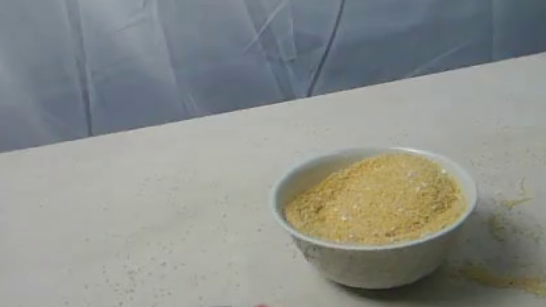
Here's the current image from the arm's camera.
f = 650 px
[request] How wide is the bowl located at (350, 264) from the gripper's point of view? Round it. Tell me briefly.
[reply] Just about 0.11 meters.
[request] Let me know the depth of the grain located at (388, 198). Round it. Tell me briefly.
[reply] Roughly 0.41 meters from the viewpoint.
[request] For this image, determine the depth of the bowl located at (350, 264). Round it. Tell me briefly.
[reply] Somewhere near 0.37 meters.
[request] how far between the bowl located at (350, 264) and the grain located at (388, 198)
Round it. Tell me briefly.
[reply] About 0.06 meters.
